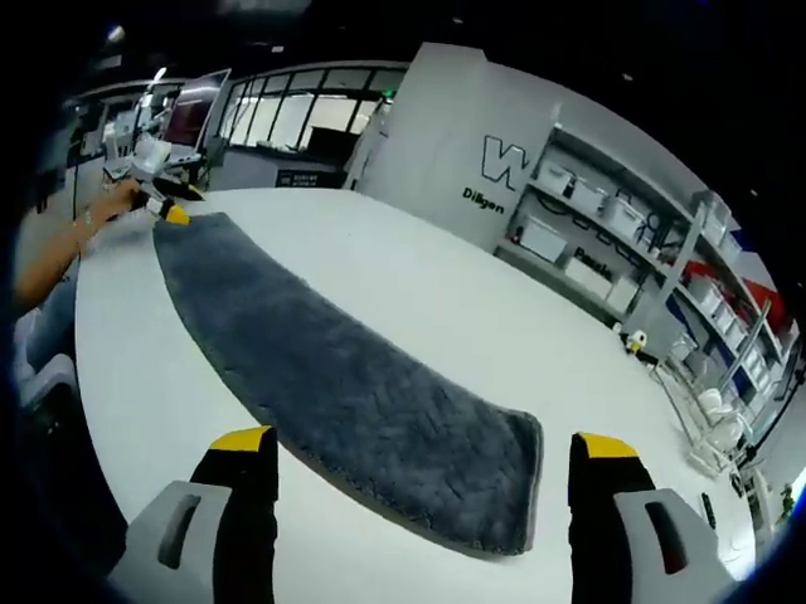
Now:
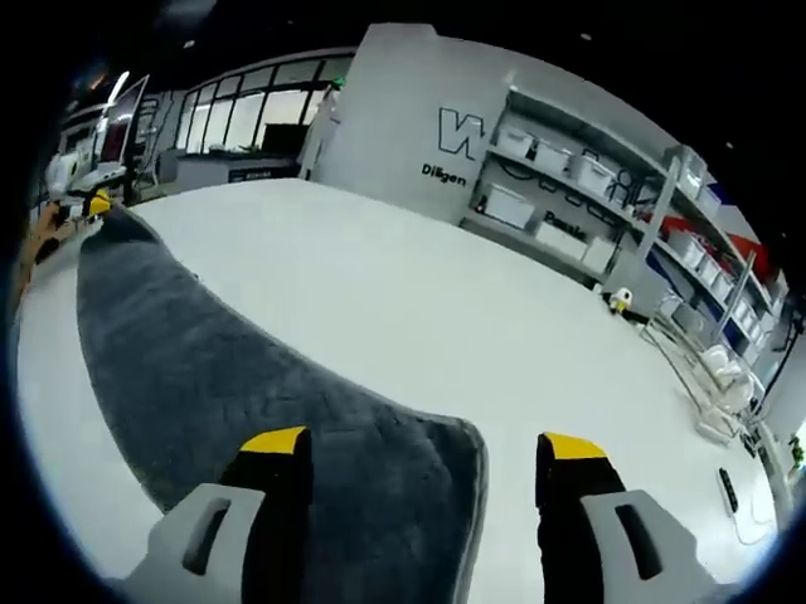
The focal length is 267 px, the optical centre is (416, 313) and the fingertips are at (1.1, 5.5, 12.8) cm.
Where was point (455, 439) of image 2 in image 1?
[522, 425]
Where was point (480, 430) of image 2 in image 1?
[538, 419]
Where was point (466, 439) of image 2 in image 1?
[529, 425]
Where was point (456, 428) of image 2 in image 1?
[523, 418]
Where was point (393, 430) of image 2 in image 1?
[486, 416]
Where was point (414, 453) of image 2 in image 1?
[498, 430]
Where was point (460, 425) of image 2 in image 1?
[525, 416]
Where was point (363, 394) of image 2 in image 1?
[464, 392]
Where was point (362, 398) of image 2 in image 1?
[464, 394]
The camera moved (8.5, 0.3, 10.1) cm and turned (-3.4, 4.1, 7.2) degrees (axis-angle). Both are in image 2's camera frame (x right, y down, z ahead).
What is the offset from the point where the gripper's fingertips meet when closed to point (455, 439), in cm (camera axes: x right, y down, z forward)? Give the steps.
Same point in image 1: (522, 425)
Lens distortion: too large to triangulate
Estimated depth ≈ 17.5 cm
Right of the camera ≈ 2.8 cm
Down from the camera ≈ 9.1 cm
Offset = (right, down, depth) − fingertips = (2.8, 9.1, 17.5) − (1.1, 5.5, 12.8) = (1.7, 3.6, 4.7) cm
Is that point where the fingertips would close? no
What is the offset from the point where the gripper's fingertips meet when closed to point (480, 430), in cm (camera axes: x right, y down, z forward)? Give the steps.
Same point in image 1: (538, 419)
Lens distortion: too large to triangulate
Estimated depth ≈ 20.8 cm
Right of the camera ≈ 5.5 cm
Down from the camera ≈ 10.0 cm
Offset = (right, down, depth) − fingertips = (5.5, 10.0, 20.8) − (1.1, 5.5, 12.8) = (4.4, 4.5, 8.0) cm
Is that point where the fingertips would close? no
